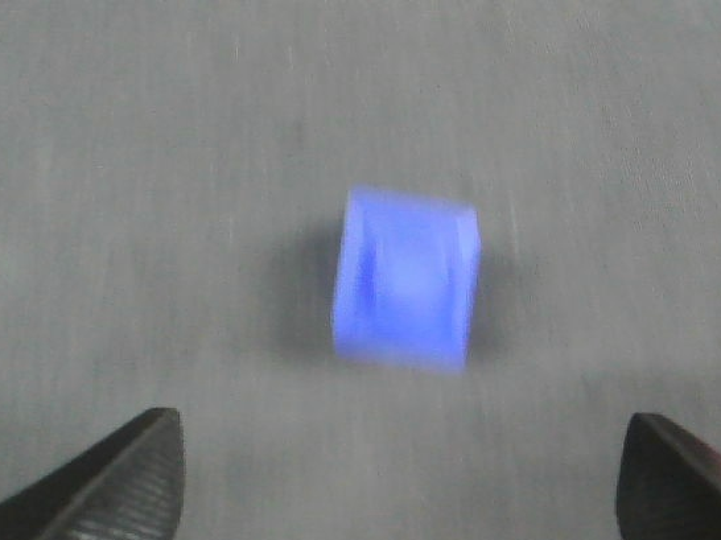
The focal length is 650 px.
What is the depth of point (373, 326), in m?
0.220
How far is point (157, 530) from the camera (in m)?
0.107
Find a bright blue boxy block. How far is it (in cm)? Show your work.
Position in the image: (411, 247)
Opposite edges: (339, 269), (474, 287)
Size in the image = √((474 - 339)² + (287 - 269)²) = 136 px
Real size ≈ 4.7 cm
Distance from the camera = focal length × real size / size in the image = 650 × 4.7 / 136 = 22.5 cm
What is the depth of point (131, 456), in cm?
9.6
